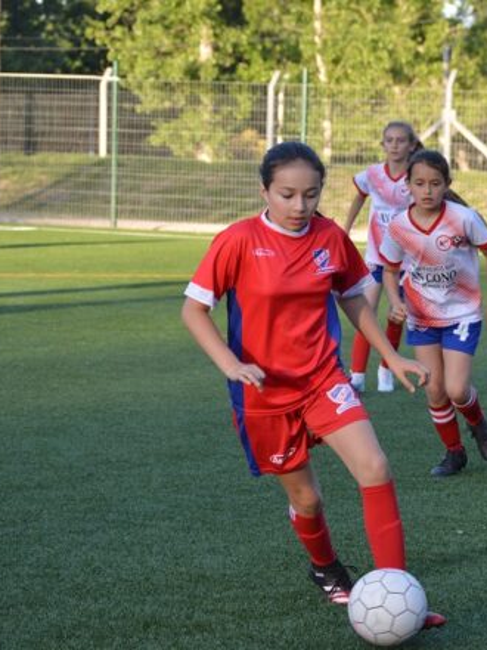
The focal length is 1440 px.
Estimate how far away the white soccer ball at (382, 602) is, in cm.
442.6
